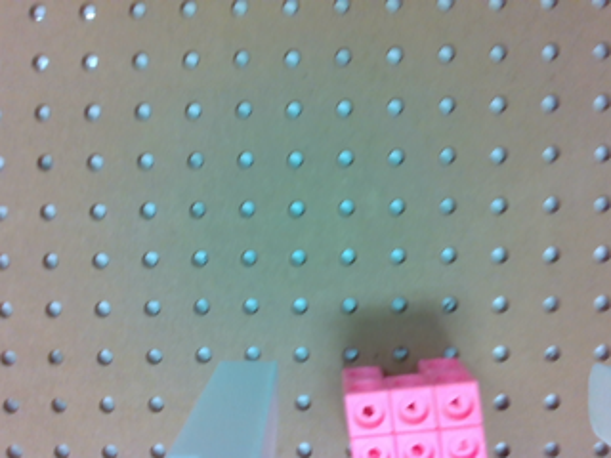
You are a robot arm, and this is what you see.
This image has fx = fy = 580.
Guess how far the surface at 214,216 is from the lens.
30cm
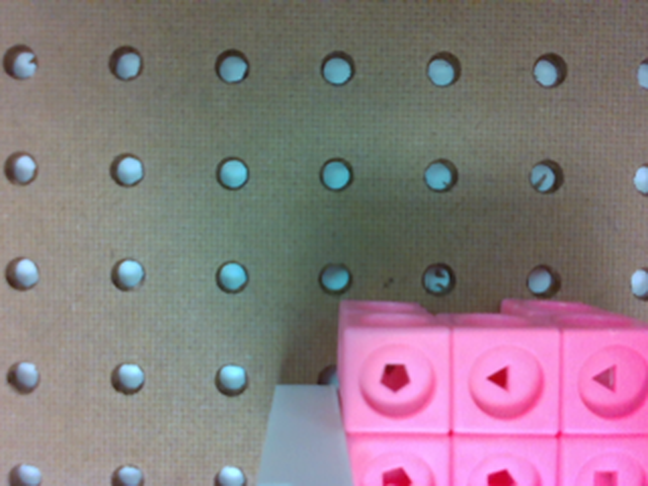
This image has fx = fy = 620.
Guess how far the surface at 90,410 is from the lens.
15cm
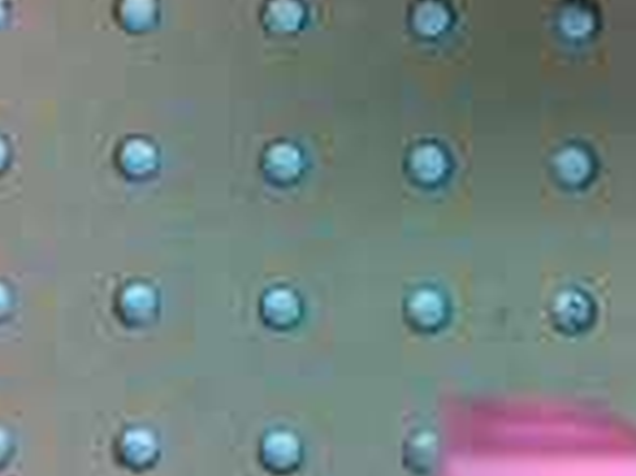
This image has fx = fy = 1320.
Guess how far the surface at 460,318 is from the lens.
23cm
